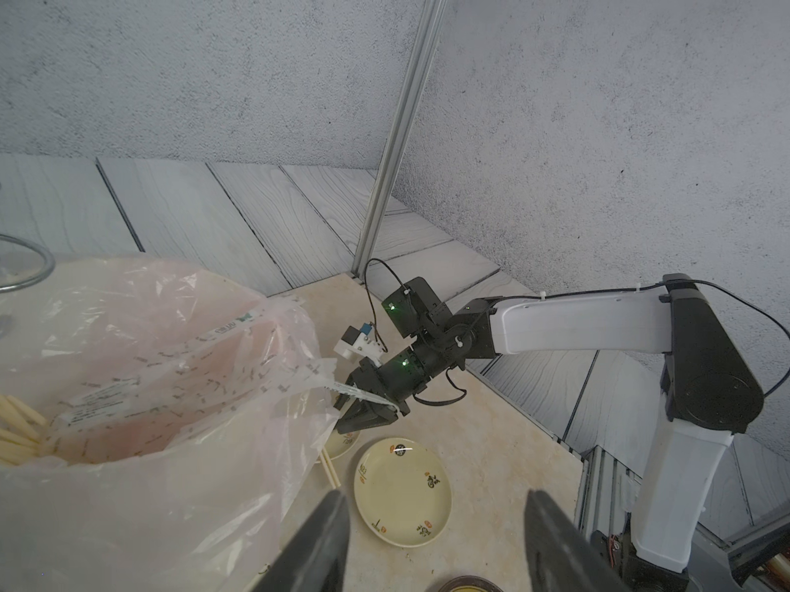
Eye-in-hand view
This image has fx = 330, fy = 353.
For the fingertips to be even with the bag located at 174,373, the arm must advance seventeen centimetres.
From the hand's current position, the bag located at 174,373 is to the left.
